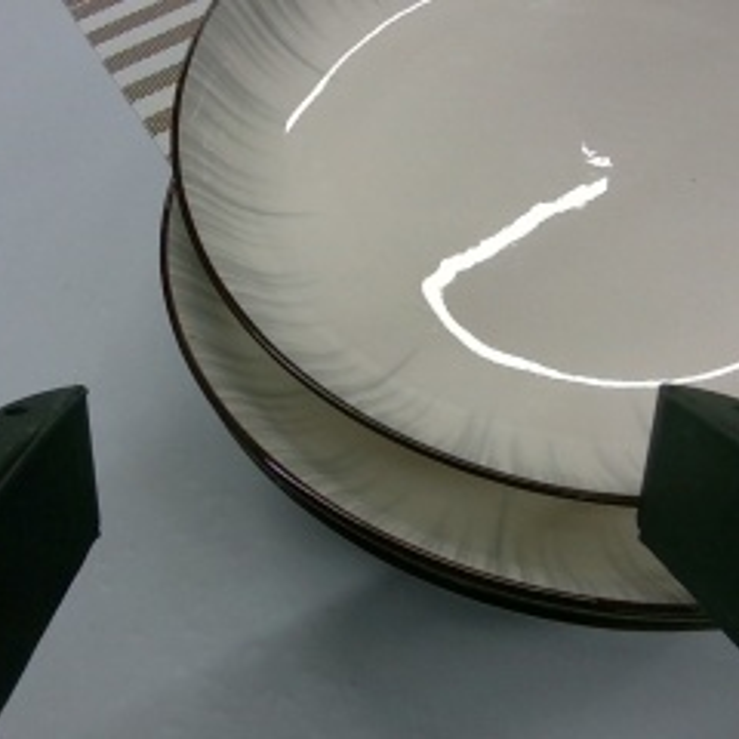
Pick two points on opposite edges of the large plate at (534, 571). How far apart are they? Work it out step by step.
Actual size ≈ 9.7 cm
Edge pixels: (170, 311), (644, 627)
Size in pixels = sqrt((644 - 170)^2 + (627 - 311)^2) = 570 px
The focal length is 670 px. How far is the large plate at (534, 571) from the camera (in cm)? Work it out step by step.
Depth = focal length * actual size / size in pixels = 670 * 9.7 / 570 = 11.4 cm
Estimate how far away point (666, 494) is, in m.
0.088
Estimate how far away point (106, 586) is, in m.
0.152
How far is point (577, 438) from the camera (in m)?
0.137
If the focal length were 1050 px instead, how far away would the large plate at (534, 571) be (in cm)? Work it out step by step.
Depth = focal length * actual size / size in pixels = 1050 * 9.7 / 570 = 17.9 cm
